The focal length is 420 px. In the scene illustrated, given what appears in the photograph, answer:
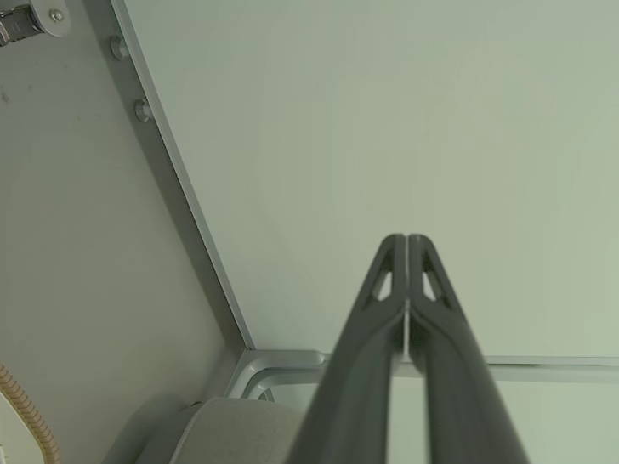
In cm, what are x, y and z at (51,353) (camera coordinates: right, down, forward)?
(-33.7, 16.1, 61.6)

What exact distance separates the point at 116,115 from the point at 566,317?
0.876 m

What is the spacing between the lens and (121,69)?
2.411ft

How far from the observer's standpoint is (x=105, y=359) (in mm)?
704

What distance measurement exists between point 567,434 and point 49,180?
1.157 metres

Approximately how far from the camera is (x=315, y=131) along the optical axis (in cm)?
65.4

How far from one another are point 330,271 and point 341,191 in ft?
0.585

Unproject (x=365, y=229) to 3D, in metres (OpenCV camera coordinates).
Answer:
(0.100, -0.004, 0.734)

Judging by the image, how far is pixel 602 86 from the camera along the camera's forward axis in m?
0.485

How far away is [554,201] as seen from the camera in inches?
23.64

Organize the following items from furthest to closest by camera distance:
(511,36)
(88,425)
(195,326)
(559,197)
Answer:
1. (195,326)
2. (88,425)
3. (559,197)
4. (511,36)

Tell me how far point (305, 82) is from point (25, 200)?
39.4cm

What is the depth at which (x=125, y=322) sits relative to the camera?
74.6 centimetres

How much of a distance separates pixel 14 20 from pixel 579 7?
2.201ft

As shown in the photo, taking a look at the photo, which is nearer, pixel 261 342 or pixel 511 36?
pixel 511 36

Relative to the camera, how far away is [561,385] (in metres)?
0.826

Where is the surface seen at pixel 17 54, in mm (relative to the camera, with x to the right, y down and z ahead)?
(-360, -222, 573)

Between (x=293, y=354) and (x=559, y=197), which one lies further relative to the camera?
(x=293, y=354)

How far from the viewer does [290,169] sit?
70.5cm

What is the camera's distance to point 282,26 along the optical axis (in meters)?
0.581

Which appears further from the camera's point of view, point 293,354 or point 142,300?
point 293,354

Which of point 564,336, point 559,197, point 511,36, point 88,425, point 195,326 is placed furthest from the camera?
point 195,326

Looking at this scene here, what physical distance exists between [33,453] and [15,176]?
327mm
